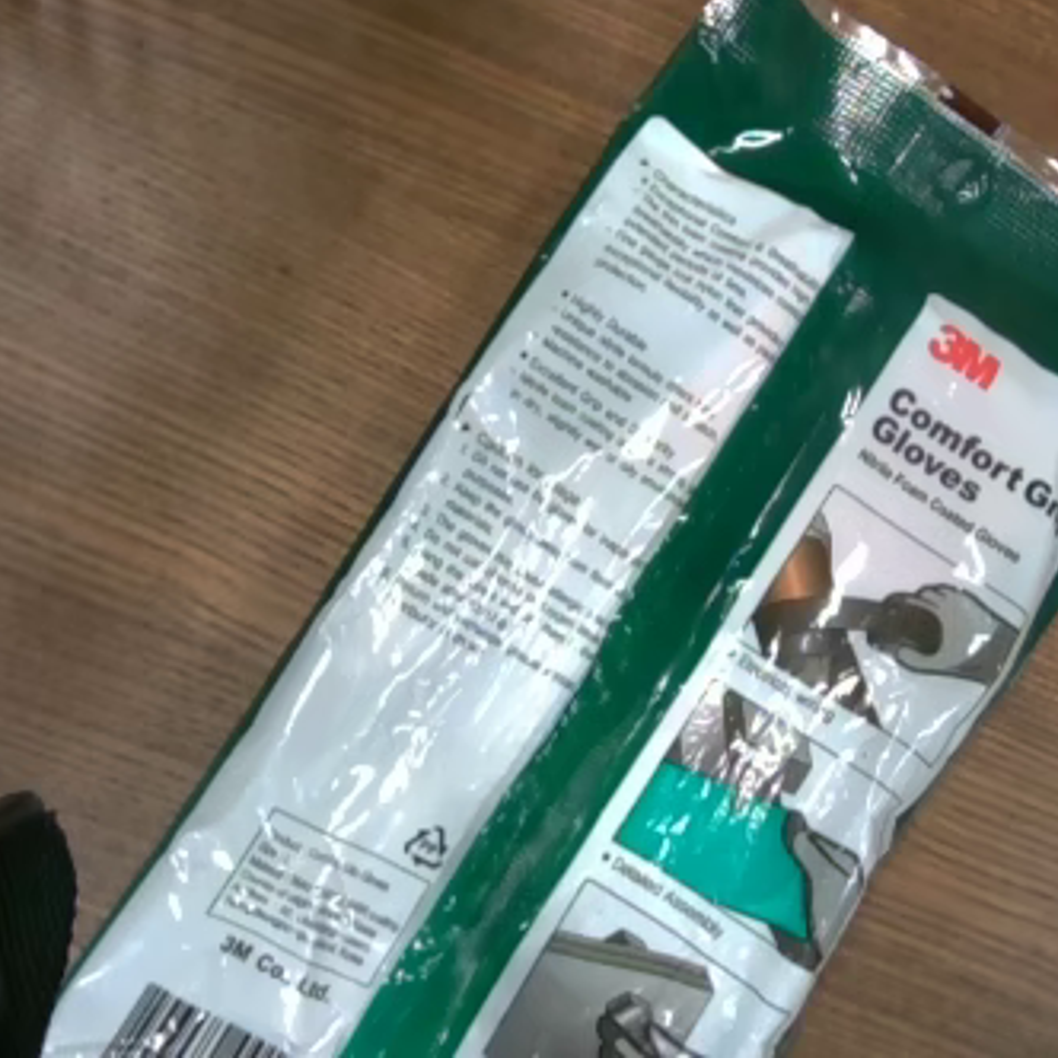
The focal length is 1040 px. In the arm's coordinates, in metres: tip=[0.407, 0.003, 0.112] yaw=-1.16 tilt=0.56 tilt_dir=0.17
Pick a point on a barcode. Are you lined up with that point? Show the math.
Barcode: pixel (167, 1014)
Where the gripper would land: (567, 703)
Gap right in the image ≈ -0.072 m
Gap up in the image ≈ -0.055 m
Image right, in the arm's axes = (cos(yaw), sin(yaw)) = (cos(-1.16), sin(-1.16)) = (0.399, -0.917)
Image up, in the arm's axes = (-sin(yaw), cos(yaw)) = (0.917, 0.399)
Move = gap right * image right + gap up * image up = -0.072 * (0.399, -0.917) + (-0.055) * (0.917, 0.399) = (-0.079, 0.044) m
Goal = tip + move = (0.407, 0.003) + (-0.079, 0.044) = (0.328, 0.047) m
Distance to move = sqrt((-0.079)^2 + 0.044^2) = 0.090 m
Lined up (within 0.02 m)? 0.090 >= 0.02, so no
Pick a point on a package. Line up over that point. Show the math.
Package: pixel (756, 501)
Where the gripper would land: (567, 703)
Gap right in the image ≈ 0.039 m
Gap up in the image ≈ 0.041 m
Image right, in the arm's axes = (cos(yaw), sin(yaw)) = (cos(-1.16), sin(-1.16)) = (0.399, -0.917)
Image up, in the arm's axes = (-sin(yaw), cos(yaw)) = (0.917, 0.399)
Move = gap right * image right + gap up * image up = 0.039 * (0.399, -0.917) + 0.041 * (0.917, 0.399) = (0.053, -0.019) m
Goal = tip + move = (0.407, 0.003) + (0.053, -0.019) = (0.460, -0.016) m
Distance to move = sqrt(0.053^2 + (-0.019)^2) = 0.056 m
Lined up before moving (within 0.02 m)? 0.056 >= 0.02, so no
